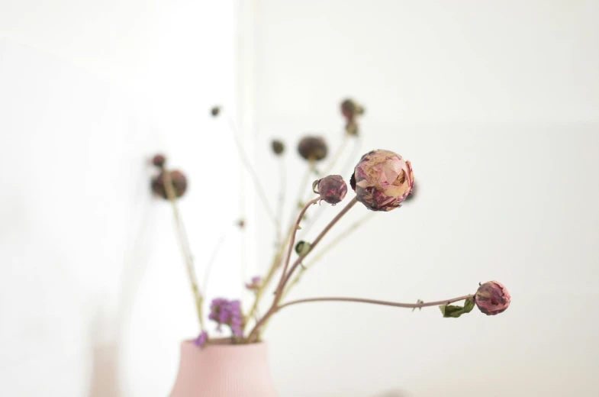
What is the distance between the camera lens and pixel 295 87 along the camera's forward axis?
1419mm

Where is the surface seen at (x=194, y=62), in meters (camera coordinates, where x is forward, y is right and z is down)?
(1.14, -0.20, -0.26)

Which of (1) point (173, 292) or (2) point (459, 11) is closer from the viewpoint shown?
(1) point (173, 292)

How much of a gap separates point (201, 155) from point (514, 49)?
0.73 metres

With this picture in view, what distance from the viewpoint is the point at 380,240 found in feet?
4.35

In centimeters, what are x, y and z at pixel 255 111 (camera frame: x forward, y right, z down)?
(142, -11, -21)

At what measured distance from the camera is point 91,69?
0.78 m

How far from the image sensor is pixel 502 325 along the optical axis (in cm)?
124

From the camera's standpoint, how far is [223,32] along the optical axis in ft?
4.34

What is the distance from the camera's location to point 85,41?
77cm

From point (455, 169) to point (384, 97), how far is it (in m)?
0.23

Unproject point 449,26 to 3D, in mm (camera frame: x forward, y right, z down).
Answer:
(1356, 341, -392)

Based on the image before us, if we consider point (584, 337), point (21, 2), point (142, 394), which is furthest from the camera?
point (584, 337)

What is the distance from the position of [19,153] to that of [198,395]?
1.18 feet

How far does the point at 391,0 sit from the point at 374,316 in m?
0.73

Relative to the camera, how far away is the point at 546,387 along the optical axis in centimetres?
121

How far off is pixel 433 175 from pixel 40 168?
870 millimetres

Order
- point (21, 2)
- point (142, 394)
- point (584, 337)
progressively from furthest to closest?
point (584, 337), point (142, 394), point (21, 2)

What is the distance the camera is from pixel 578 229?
4.06 ft

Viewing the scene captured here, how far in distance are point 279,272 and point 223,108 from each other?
382 mm

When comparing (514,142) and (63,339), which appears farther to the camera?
(514,142)

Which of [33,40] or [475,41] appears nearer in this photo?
[33,40]

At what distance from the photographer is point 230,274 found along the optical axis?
131cm
